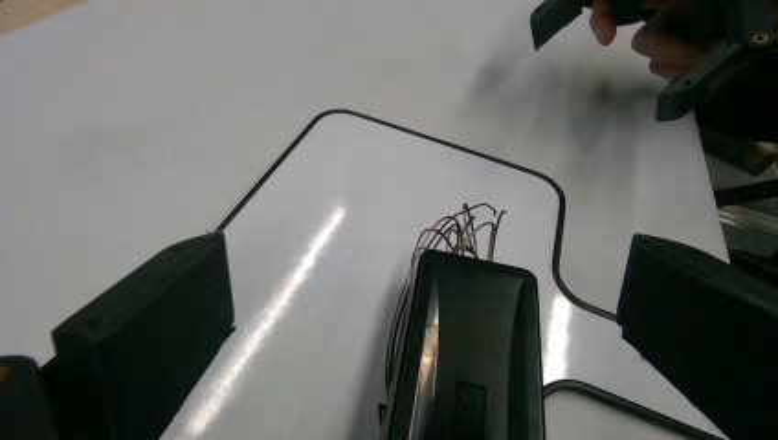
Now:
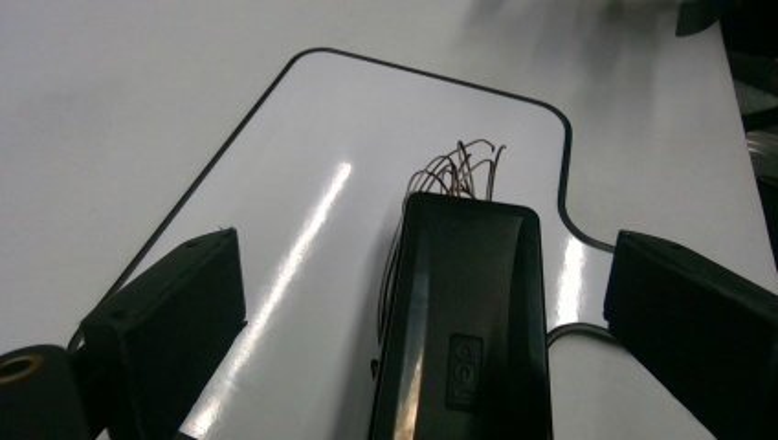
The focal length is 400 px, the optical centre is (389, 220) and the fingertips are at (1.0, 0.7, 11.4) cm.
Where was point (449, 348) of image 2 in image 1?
[455, 394]
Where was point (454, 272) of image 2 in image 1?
[461, 324]
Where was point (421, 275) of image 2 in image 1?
[431, 326]
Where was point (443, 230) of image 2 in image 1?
[451, 285]
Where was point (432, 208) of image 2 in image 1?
[441, 264]
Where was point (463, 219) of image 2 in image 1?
[469, 276]
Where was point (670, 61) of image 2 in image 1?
[650, 143]
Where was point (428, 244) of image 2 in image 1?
[438, 297]
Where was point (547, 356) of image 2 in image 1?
[543, 407]
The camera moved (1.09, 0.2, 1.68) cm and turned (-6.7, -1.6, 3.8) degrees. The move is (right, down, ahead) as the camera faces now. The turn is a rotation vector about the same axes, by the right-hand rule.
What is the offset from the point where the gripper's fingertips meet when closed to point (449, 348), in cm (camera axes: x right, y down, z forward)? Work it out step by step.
Same point in image 1: (455, 394)
Lens distortion: small
With the camera's turn undone = (455, 394) rotated by (6.7, 1.6, -3.8) degrees = (473, 337)
Disparity in x = 473 - 449 = 24 px
Pixels from centre = 473 - 389 = 84 px
Depth = (focal length * move right - pixels from centre * move ahead) / disparity = (400 * 1.09 - 84 * 1.68) / 24 = (436 - 141.12) / 24 = 294.88 / 24 = 12.3 cm
Right of the camera = (x - centre x) * depth / focal length = (449 - 389) * 12.3 / 400 = 1.8 cm
Down from the camera = (y - centre y) * depth / focal length = (348 - 220) * 12.3 / 400 = 3.9 cm
From the fingertips = (right, down, depth) - fingertips = (1.8, 3.9, 12.3) - (1.0, 0.7, 11.4) = (0.8, 3.2, 0.9) cm
Would the fingertips close on that exact spot? no
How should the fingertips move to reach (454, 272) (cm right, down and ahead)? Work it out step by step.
Same point in image 1: (461, 324)
Lens distortion: small
With the camera's turn undone = (461, 324) rotated by (6.7, 1.6, -3.8) degrees = (476, 271)
Disparity in x = 476 - 454 = 22 px
Pixels from centre = 476 - 389 = 87 px
Depth = (focal length * move right - pixels from centre * move ahead) / disparity = (400 * 1.09 - 87 * 1.68) / 22 = (436 - 146.16) / 22 = 289.84 / 22 = 13.2 cm
Right of the camera = (x - centre x) * depth / focal length = (454 - 389) * 13.2 / 400 = 2.1 cm
Down from the camera = (y - centre y) * depth / focal length = (272 - 220) * 13.2 / 400 = 1.7 cm
From the fingertips = (right, down, depth) - fingertips = (2.1, 1.7, 13.2) - (1.0, 0.7, 11.4) = (1.1, 1.0, 1.8) cm
Would the fingertips close on that exact spot? maybe
